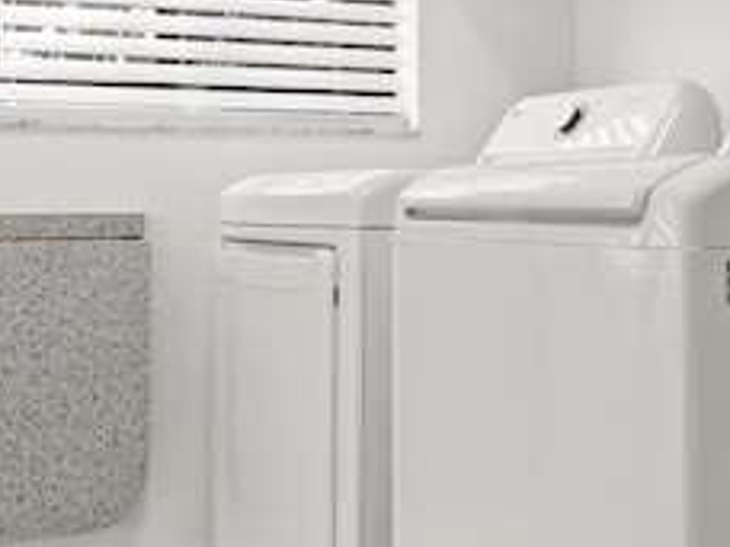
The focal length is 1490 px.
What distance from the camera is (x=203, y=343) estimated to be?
2936 millimetres

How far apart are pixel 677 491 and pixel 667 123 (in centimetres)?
110

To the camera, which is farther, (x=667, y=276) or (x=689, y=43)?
(x=689, y=43)

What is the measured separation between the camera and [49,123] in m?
2.80

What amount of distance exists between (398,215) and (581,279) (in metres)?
0.45

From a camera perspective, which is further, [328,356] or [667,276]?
[328,356]

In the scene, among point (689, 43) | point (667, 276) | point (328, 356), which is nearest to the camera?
point (667, 276)

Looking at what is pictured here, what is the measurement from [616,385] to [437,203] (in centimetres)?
44

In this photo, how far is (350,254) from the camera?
2.19m

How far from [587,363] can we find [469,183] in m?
0.33

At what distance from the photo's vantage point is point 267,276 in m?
2.44

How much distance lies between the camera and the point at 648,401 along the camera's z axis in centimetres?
146

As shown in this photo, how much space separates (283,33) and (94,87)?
392 millimetres

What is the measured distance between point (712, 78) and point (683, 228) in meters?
1.33

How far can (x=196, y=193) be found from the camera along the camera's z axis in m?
2.91

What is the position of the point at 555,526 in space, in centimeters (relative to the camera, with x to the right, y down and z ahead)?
(21, 27, 162)

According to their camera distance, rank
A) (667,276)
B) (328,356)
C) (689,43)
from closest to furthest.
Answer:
(667,276), (328,356), (689,43)

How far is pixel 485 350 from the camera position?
1.76 m

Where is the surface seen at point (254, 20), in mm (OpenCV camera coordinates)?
(-218, -506, 2988)

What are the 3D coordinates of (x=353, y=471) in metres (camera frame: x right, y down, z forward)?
(-0.01, 0.29, 2.19)

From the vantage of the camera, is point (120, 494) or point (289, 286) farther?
point (120, 494)

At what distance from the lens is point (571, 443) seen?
5.21 feet

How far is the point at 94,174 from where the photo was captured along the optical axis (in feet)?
9.32
